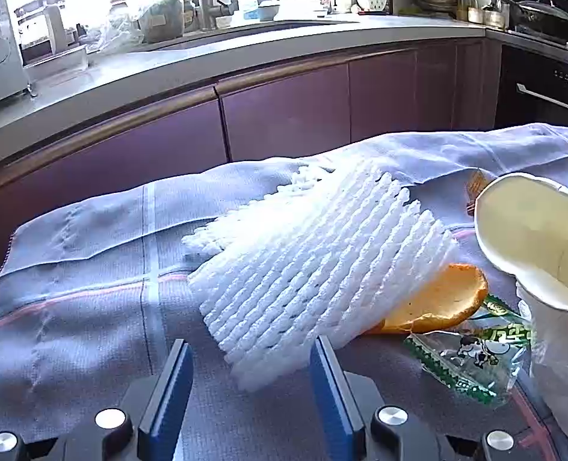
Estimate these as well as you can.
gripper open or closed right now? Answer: It's open, with a clear gap between the two fingers.
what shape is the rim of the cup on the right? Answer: Round
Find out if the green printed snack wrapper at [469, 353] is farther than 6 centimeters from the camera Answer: yes
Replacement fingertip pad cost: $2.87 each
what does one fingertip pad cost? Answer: $2.87
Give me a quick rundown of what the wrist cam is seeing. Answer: A kitchen table with a cloth on it, holding a white foam fruit net, a piece of orange peel, a clear and green wrapper and a pale cup at the right edge. Behind it are dark purple cabinets under a light countertop, with an oven at the far right.
